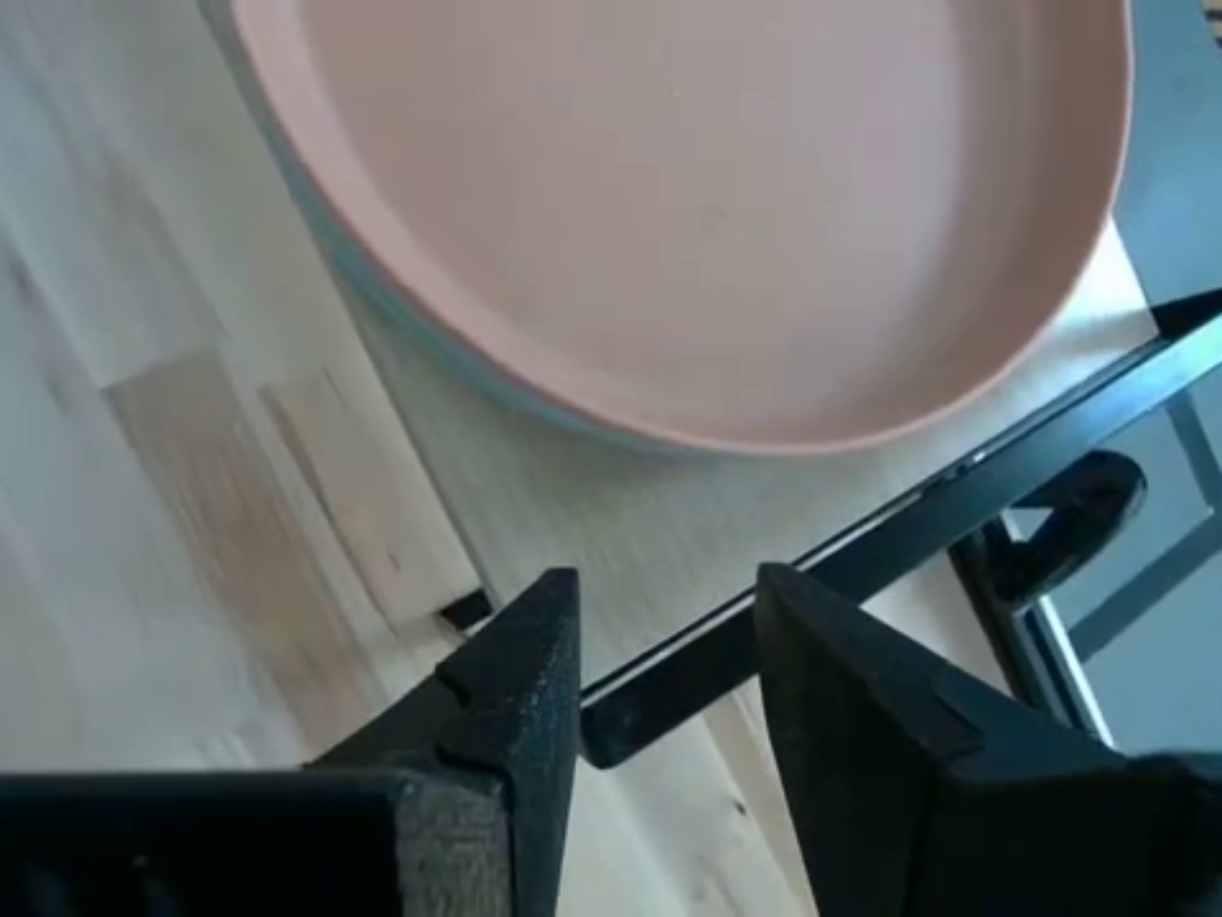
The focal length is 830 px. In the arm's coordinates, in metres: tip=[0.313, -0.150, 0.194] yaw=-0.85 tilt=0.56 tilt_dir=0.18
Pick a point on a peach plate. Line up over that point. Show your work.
Peach plate: pixel (734, 212)
Spot straight below the gripper: (451, 570)
Offset right in the image ≈ 0.036 m
Offset up in the image ≈ 0.077 m
Image right, in the arm's axes = (cos(yaw), sin(yaw)) = (cos(-0.85), sin(-0.85)) = (0.660, -0.751)
Image up, in the arm's axes = (-sin(yaw), cos(yaw)) = (0.751, 0.660)
Move = offset right × image right + offset up × image up = 0.036 × (0.660, -0.751) + 0.077 × (0.751, 0.660) = (0.082, 0.024) m
Target = tip + move = (0.313, -0.150) + (0.082, 0.024) = (0.395, -0.126) m
Distance to move = √(0.082² + 0.024²) = 0.085 m
Already lined up (within 0.02 m)? 0.085 ≥ 0.02, so no
